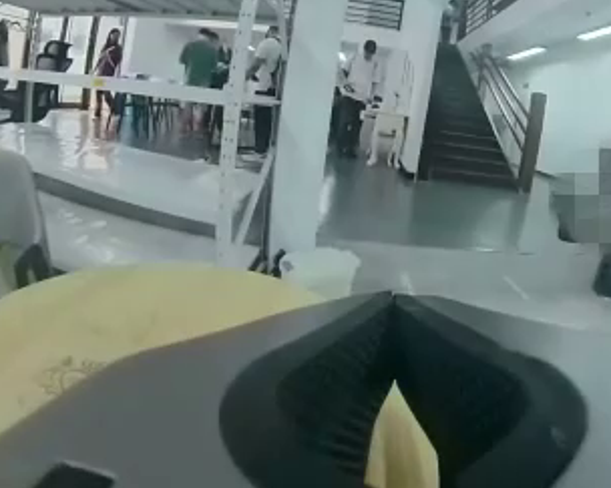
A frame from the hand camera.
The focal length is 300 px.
camera depth of pixel (477, 256): 168 cm
pixel (475, 268) to pixel (415, 175) straight line: 186 cm
distance from camera to pixel (595, 268): 159 cm
Euclidean distance pixel (521, 175) to pixel (477, 256): 230 cm
range to pixel (304, 155): 146 cm
Distance (pixel (493, 145), pixel (304, 155)): 358 cm
